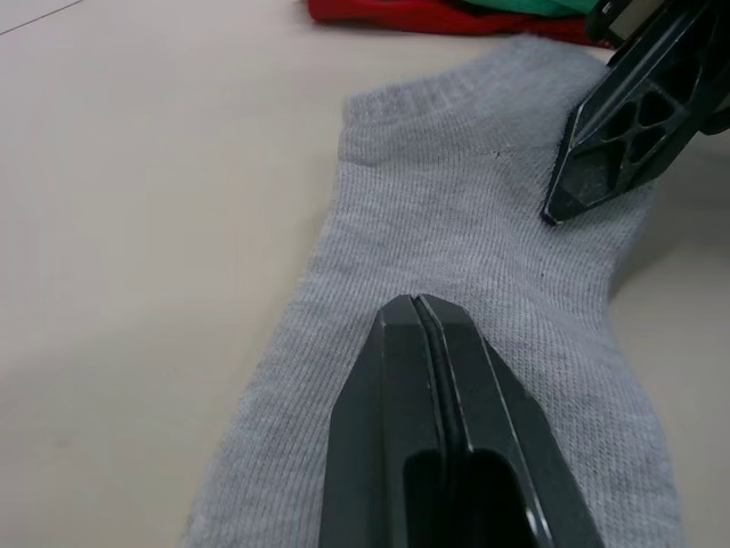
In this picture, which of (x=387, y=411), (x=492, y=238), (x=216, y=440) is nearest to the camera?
(x=387, y=411)

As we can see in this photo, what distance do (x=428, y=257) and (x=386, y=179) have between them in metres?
0.028

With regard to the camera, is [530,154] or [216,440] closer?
[216,440]

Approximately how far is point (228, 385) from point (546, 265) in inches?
3.24

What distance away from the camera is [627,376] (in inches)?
3.64

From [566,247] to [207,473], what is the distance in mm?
100

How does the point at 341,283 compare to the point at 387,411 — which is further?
the point at 341,283

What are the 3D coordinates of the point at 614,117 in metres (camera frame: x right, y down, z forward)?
(0.067, -0.042, 0.119)

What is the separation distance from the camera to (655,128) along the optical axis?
119 millimetres

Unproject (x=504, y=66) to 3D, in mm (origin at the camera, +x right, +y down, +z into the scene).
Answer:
(45, -67, 144)

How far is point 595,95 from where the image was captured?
0.400ft

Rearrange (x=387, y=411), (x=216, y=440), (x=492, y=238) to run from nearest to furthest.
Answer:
1. (x=387, y=411)
2. (x=216, y=440)
3. (x=492, y=238)

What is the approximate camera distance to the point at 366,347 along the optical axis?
0.243ft

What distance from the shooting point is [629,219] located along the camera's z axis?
0.125 m

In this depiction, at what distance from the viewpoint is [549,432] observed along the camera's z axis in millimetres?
61

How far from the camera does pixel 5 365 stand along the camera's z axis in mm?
104

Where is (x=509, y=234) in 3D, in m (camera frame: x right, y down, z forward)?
(0.038, -0.011, 0.119)

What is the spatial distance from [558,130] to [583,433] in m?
0.086

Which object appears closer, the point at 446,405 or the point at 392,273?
the point at 446,405

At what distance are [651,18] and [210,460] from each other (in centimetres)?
16.4

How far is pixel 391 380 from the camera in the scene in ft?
0.211

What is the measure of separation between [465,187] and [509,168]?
0.015m

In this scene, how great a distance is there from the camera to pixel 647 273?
125 mm
